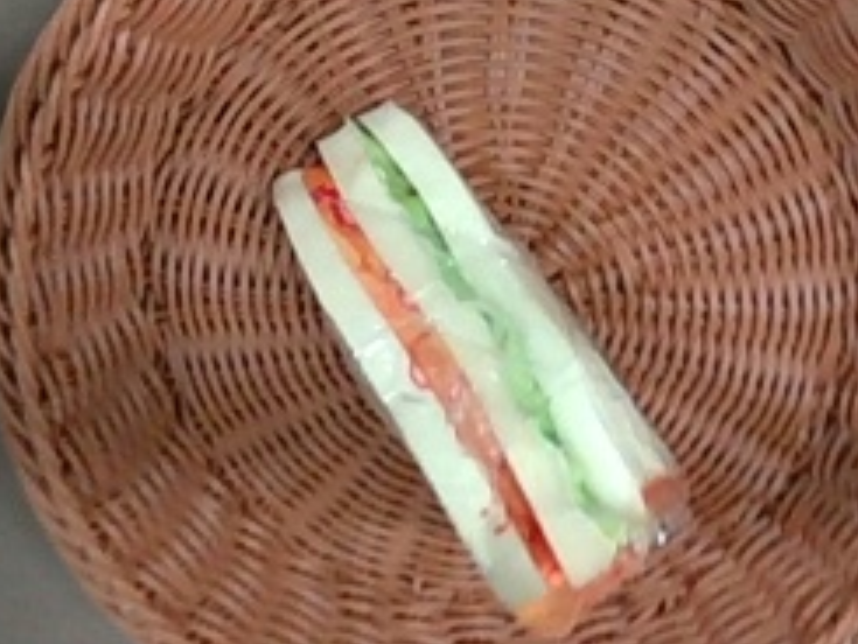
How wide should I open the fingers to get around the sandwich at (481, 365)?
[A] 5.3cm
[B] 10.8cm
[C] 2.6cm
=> A
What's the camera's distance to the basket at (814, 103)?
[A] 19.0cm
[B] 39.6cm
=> B
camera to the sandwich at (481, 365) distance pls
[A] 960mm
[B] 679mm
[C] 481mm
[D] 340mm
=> D
